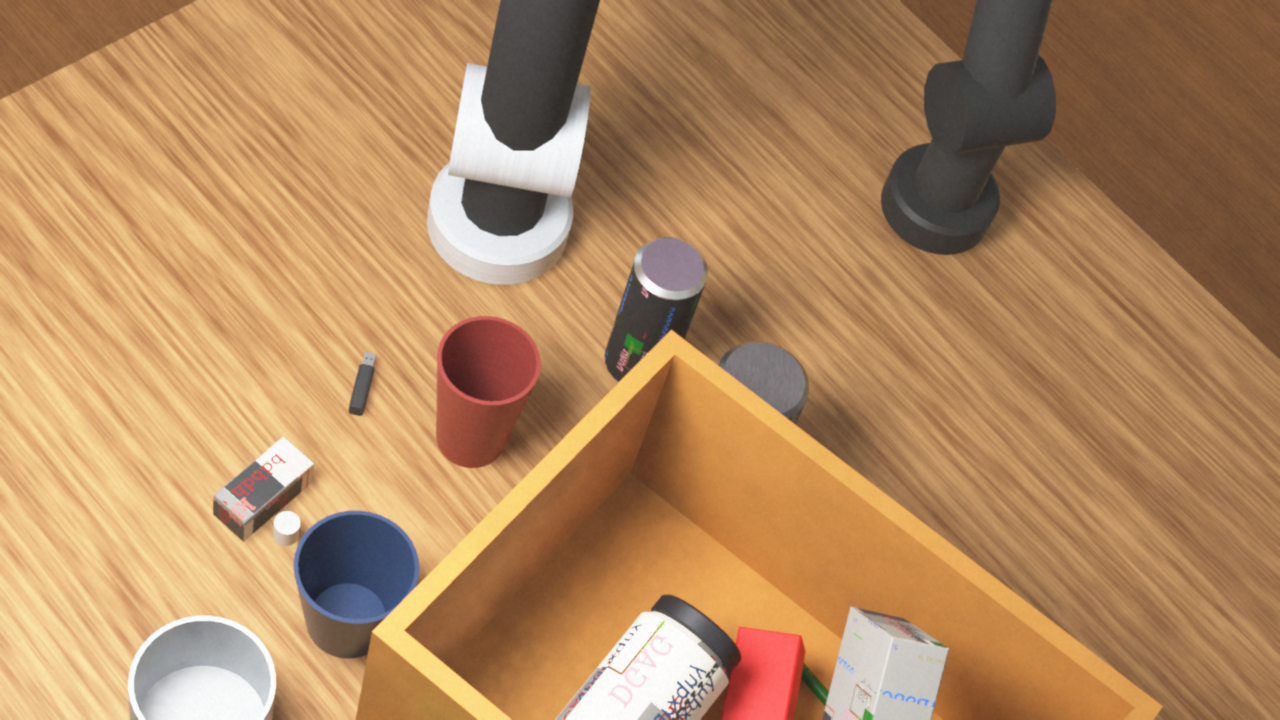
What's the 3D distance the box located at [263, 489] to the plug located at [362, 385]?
0.12 m

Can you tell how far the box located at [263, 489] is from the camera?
1.51 m

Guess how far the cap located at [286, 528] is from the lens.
1.51 m

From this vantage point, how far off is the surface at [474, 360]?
1.56 m

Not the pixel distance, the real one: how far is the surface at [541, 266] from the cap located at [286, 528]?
0.29 m

